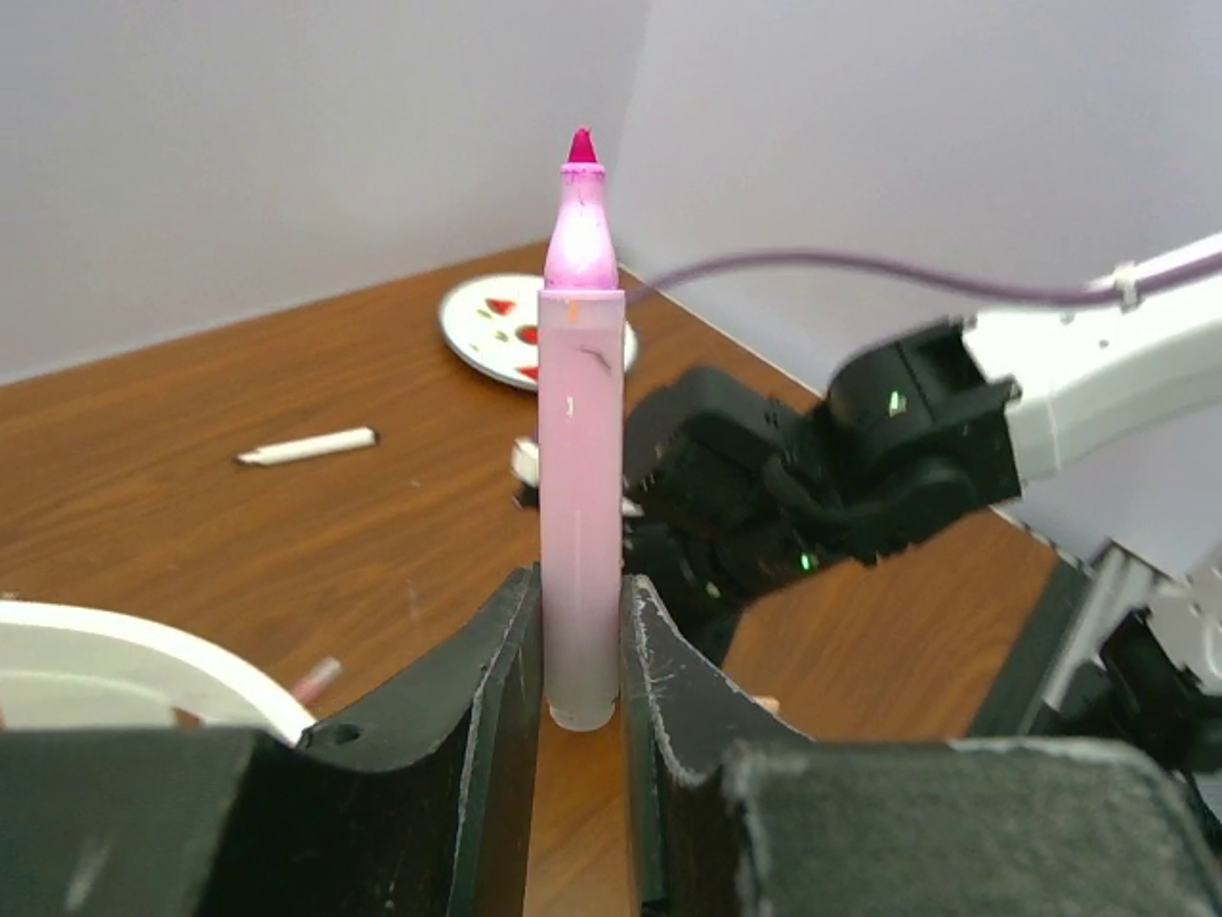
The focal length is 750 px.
Query: Determine the physical width of the pink pen. (in mm) No need to be exact.
Result: Approximately 14 mm.
Query: Compute the real length of the pink pen. (in mm) No need to be exact.
Result: Maybe 104 mm.
Query: From this vantage point, how far off is the pink pen? (in mm) No need to be exact.
Result: Roughly 117 mm from the viewpoint.
